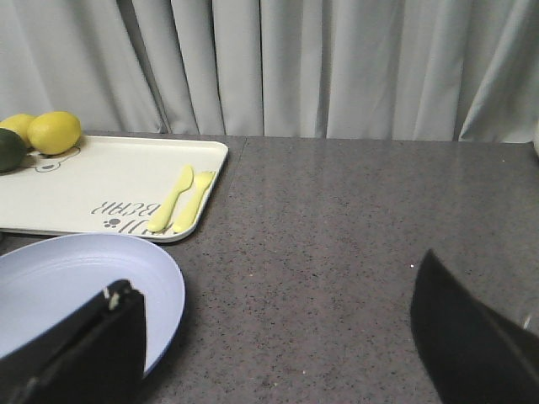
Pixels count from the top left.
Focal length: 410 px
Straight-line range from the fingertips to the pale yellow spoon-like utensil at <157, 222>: forty-two centimetres.
